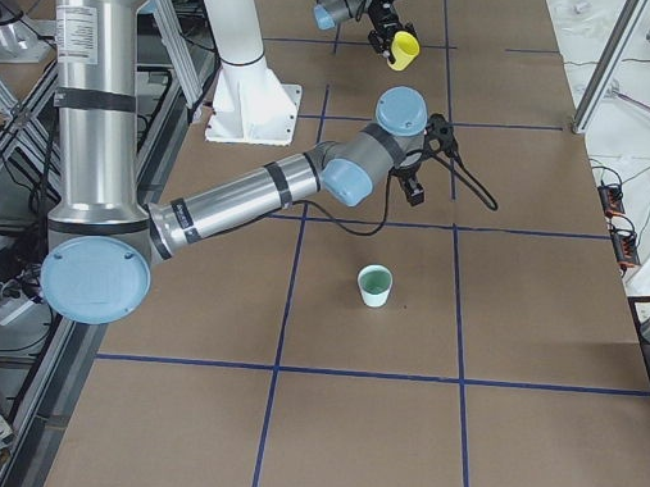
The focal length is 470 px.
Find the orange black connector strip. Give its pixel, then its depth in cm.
(626, 244), 128.4 cm
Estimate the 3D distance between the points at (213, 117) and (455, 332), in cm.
97.2
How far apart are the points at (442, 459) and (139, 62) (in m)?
0.848
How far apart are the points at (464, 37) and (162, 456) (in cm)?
159.7
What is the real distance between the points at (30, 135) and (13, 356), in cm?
84.0
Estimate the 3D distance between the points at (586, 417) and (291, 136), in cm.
105.4
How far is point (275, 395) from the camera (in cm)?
98.8
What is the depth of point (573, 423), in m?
0.957
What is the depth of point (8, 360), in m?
1.782
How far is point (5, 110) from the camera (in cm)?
150.6
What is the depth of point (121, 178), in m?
0.590
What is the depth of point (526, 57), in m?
1.656
